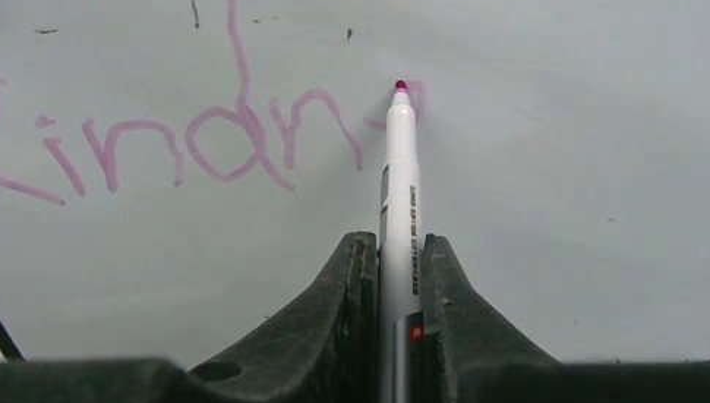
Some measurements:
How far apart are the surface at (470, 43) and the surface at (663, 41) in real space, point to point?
Roughly 5.7 cm
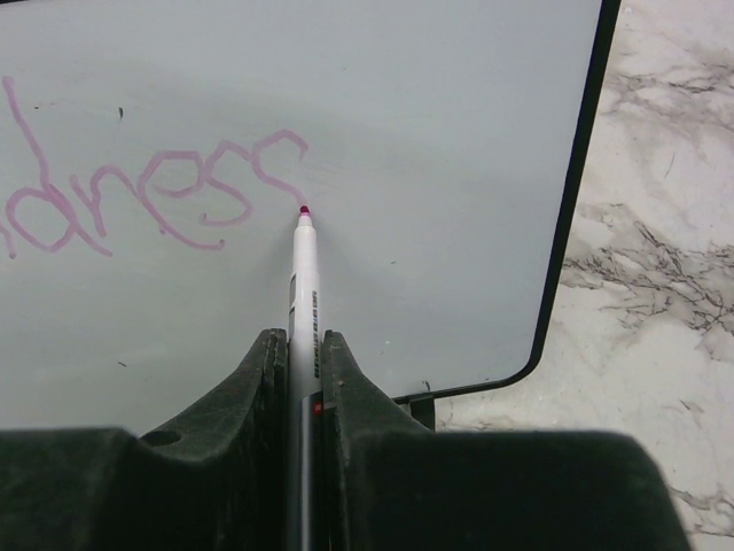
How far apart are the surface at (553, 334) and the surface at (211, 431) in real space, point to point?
Roughly 27.0 cm
